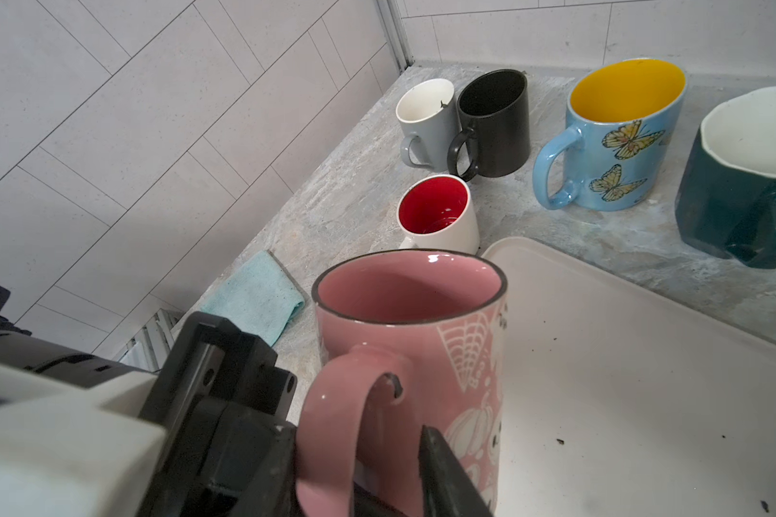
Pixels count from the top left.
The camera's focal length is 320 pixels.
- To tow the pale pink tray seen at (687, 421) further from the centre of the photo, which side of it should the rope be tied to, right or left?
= right
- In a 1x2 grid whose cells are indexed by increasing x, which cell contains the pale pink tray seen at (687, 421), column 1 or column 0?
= column 1
